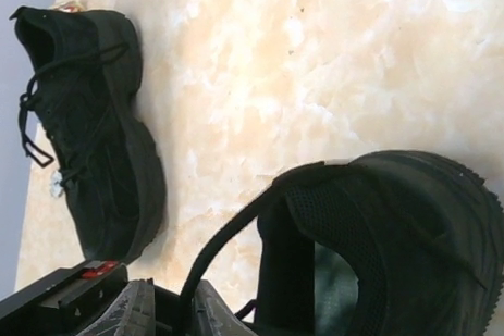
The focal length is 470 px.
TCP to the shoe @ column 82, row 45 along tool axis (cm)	33.9
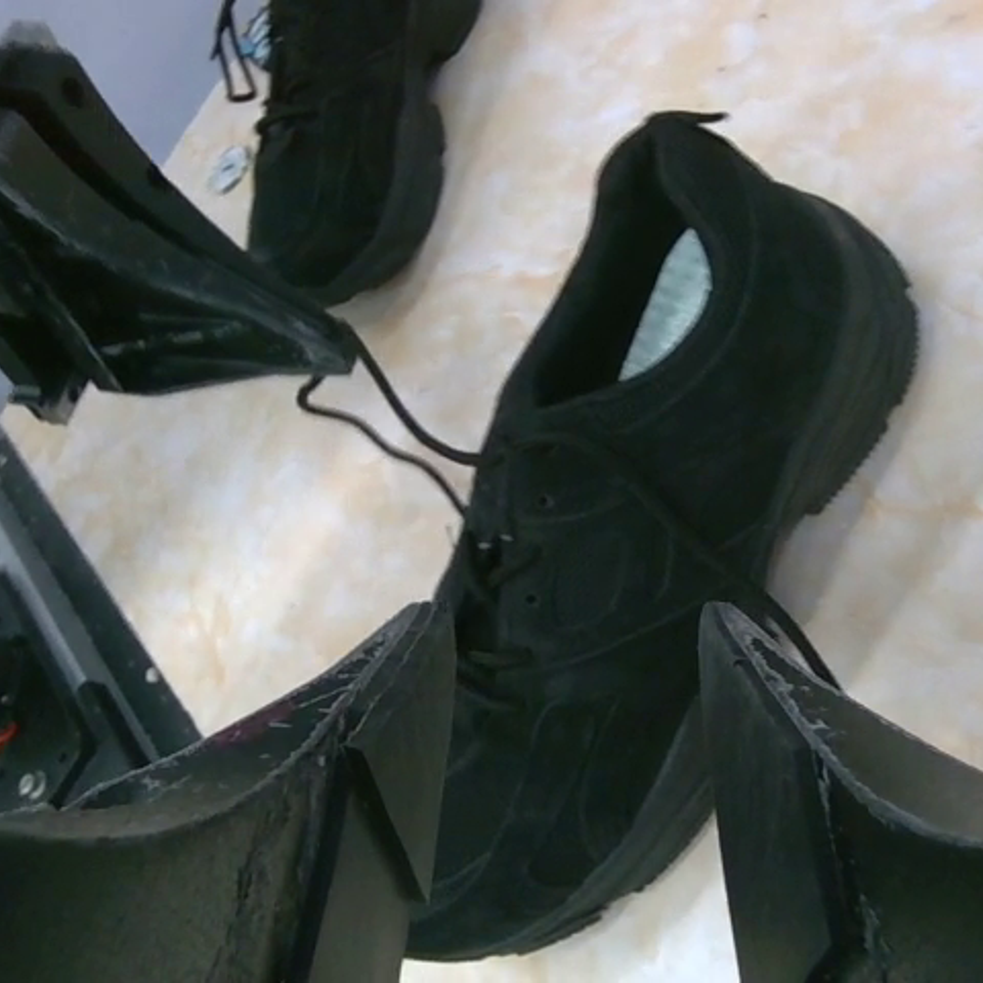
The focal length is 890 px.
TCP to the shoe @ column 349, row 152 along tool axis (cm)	33.7
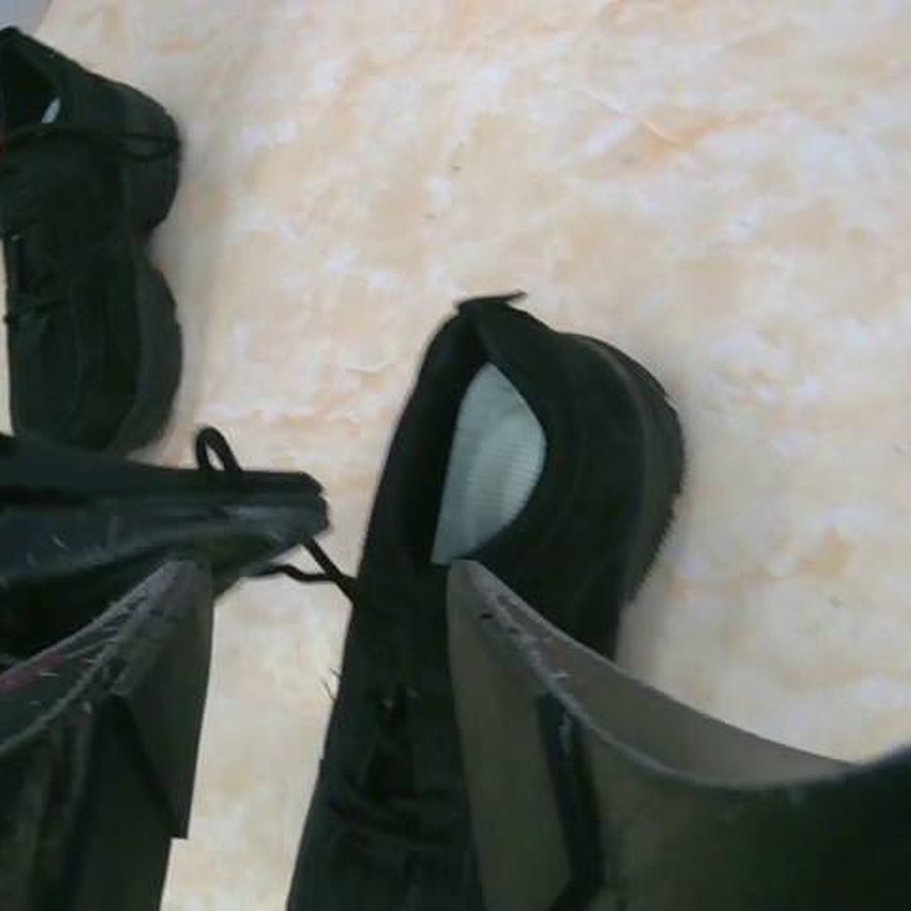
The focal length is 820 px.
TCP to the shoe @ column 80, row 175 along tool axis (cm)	33.9
